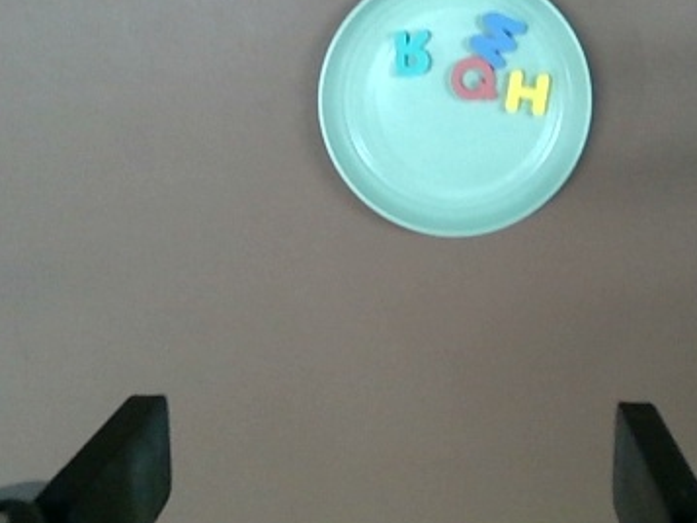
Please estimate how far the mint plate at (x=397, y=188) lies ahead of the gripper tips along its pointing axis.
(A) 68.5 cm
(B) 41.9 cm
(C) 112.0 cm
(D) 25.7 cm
B
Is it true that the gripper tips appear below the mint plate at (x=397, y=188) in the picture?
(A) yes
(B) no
A
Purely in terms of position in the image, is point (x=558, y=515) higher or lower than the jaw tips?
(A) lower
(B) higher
A
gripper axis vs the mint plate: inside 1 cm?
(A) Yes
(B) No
B
